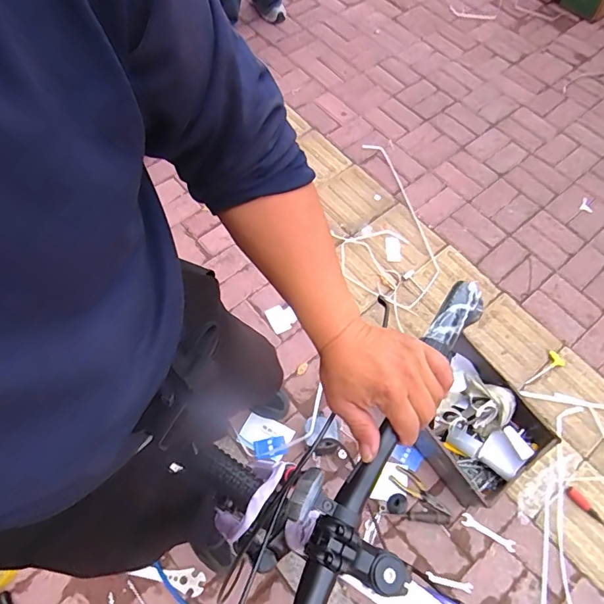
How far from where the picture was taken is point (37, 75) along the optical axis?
0.646 feet

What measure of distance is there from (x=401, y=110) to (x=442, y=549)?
1.75 metres

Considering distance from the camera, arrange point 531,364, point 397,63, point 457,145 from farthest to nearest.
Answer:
1. point 397,63
2. point 457,145
3. point 531,364

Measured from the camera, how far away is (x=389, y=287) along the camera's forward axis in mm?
1520

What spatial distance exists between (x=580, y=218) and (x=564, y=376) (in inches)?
25.19

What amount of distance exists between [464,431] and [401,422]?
0.92 m

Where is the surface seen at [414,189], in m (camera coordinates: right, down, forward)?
(0.436, -0.434, 1.753)

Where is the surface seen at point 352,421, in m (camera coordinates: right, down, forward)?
(0.050, 0.116, 0.440)

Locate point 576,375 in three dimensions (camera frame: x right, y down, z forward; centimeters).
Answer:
(85.7, 22.9, 141.5)

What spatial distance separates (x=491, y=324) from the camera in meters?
1.48

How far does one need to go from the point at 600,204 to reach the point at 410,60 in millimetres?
1137

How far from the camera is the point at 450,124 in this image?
195.8 centimetres

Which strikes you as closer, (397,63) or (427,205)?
(427,205)

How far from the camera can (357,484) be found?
43.6 cm

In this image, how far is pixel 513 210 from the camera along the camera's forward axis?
1686 millimetres

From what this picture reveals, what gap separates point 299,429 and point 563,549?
0.77 meters

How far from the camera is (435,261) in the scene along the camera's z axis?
157.4 centimetres

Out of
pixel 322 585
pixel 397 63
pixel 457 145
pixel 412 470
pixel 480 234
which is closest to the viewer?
pixel 322 585

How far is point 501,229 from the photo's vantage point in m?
1.66

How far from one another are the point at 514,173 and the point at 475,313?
149.4 centimetres

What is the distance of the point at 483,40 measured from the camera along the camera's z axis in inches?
85.47

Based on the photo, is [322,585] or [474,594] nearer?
[322,585]
